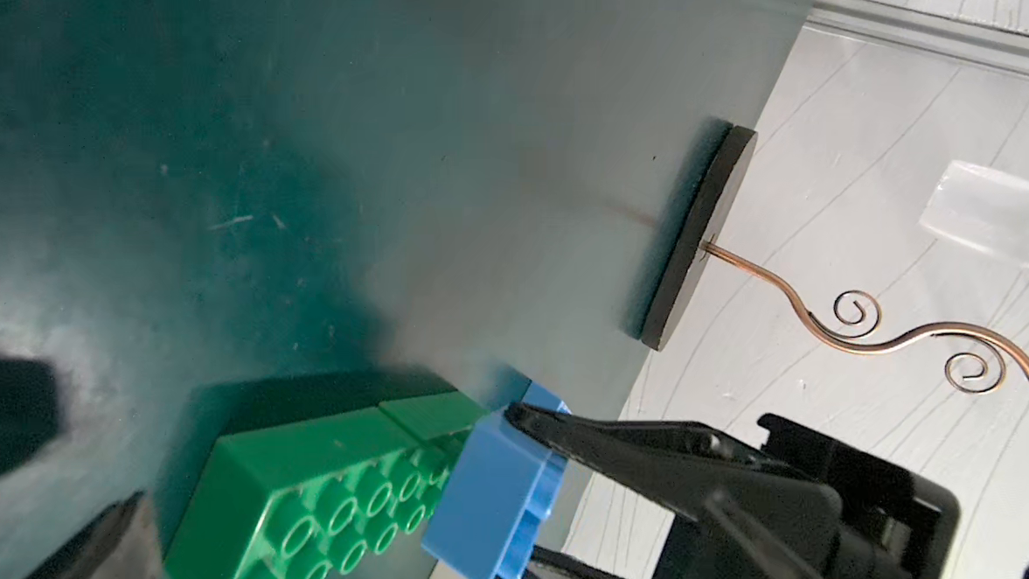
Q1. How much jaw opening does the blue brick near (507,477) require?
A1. 28 millimetres.

